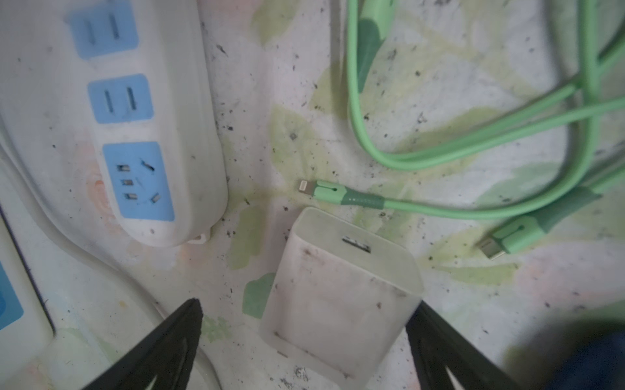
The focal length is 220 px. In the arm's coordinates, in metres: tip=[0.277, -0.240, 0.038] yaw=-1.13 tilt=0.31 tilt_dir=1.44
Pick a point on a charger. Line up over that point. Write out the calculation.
Charger: pixel (337, 293)
Going straight down, the gripper lands at: (306, 312)
Gap right in the image ≈ 0.013 m
Gap up in the image ≈ 0.016 m
Image right, in the arm's axes = (cos(yaw), sin(yaw)) = (cos(-1.13), sin(-1.13)) = (0.427, -0.904)
Image up, in the arm's axes = (-sin(yaw), cos(yaw)) = (0.904, 0.427)
Move = gap right × image right + gap up × image up = 0.013 × (0.427, -0.904) + 0.016 × (0.904, 0.427) = (0.020, -0.005) m
Target = tip + move = (0.277, -0.240) + (0.020, -0.005) = (0.297, -0.245) m
Distance to move = √(0.020² + (-0.005)²) = 0.021 m
Lined up to begin with (within 0.02 m)? 0.021 ≥ 0.02, so no
